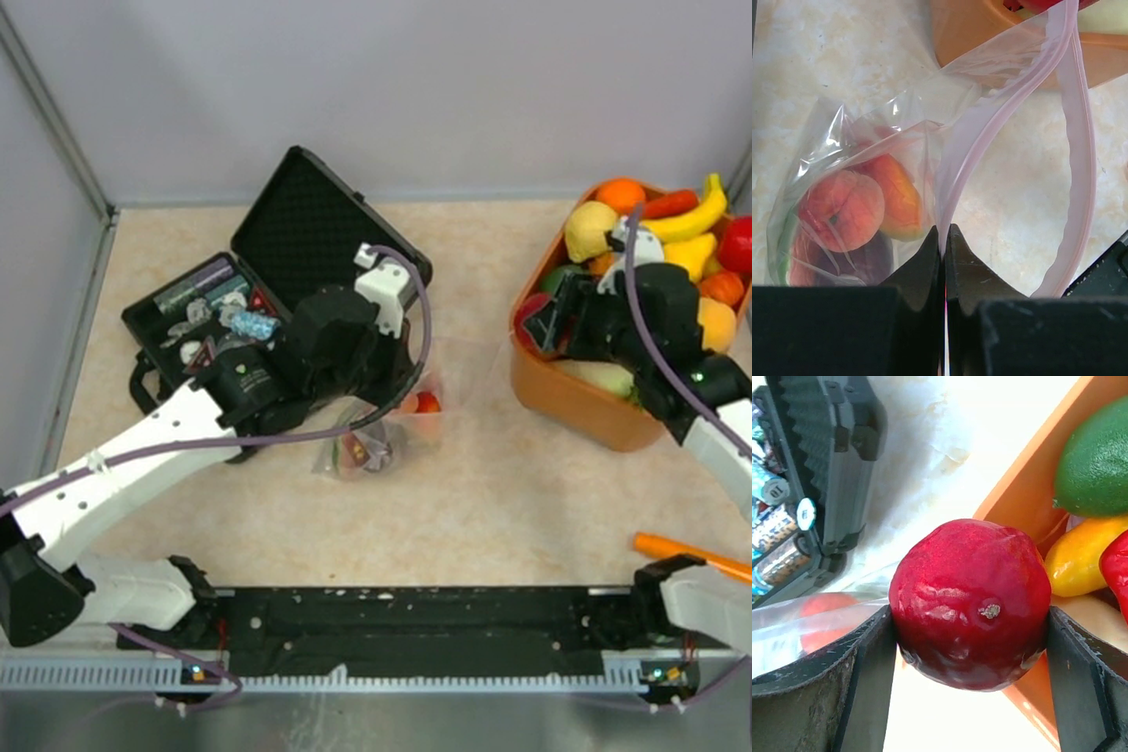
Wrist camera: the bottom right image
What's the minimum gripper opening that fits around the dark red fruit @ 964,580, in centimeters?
6.1 centimeters
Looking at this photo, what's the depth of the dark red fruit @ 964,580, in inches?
4.5 inches
